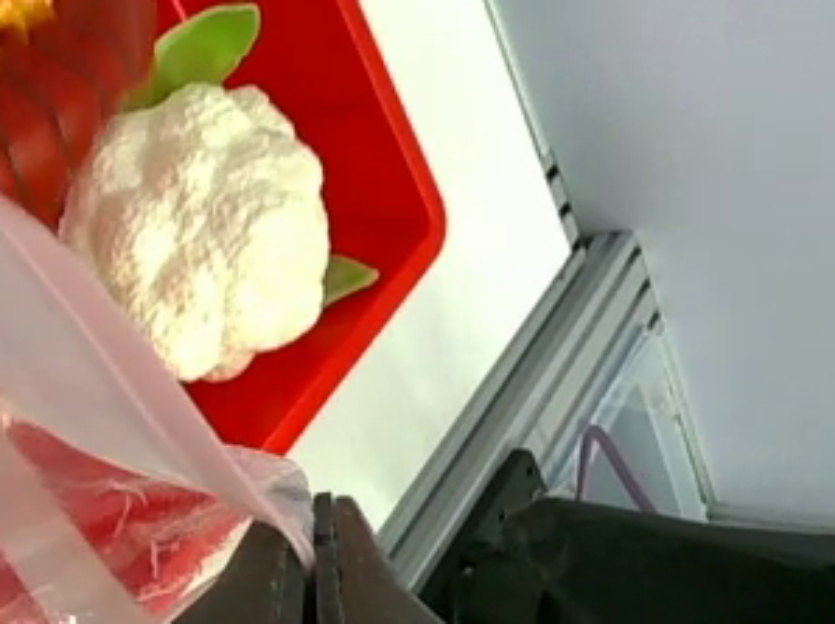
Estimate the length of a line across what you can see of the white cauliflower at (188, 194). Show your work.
Actual size ≈ 10.2 cm
Edge pixels: (123, 116), (302, 332)
Size in pixels = √((302 − 123)² + (332 − 116)²) = 281 px
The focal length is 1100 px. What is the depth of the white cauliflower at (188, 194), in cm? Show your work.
Distance = focal length × actual size / size in pixels = 1100 × 10.2 / 281 = 39.9 cm
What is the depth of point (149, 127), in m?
0.384
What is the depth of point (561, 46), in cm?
72.4
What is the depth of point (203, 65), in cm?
39.7
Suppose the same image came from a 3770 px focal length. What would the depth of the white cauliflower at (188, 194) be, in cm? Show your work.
Distance = focal length × actual size / size in pixels = 3770 × 10.2 / 281 = 136.8 cm
